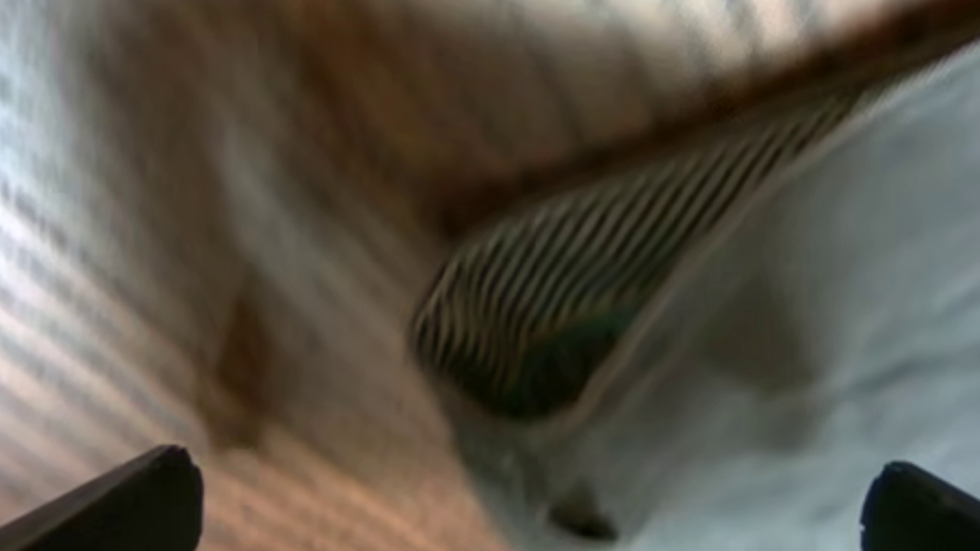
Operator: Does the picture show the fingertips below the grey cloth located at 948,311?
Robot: yes
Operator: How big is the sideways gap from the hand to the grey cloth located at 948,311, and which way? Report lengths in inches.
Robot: 2.5in to the right
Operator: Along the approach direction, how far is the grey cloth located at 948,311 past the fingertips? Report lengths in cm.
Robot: 2.1cm
